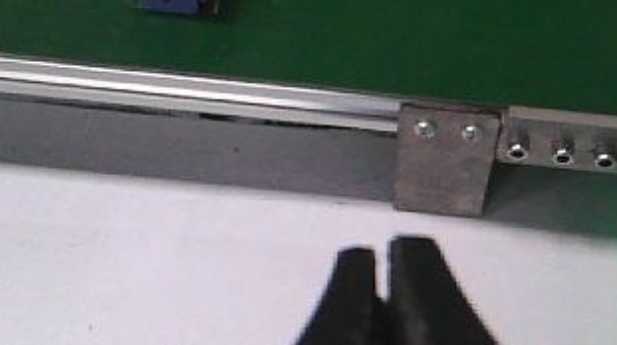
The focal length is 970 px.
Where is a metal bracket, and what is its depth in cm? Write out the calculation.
Pixel: (447, 143)
Edges: (397, 156), (492, 164)
Apparent span = √((492 − 397)² + (164 − 156)²) = 95 px
Actual span ≈ 3.2 cm
Distance from the camera = focal length × actual span ÷ apparent span = 970 × 3.2 ÷ 95 = 32.7 cm
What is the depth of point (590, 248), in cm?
35.5
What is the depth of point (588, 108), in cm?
30.7
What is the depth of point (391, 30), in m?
0.323
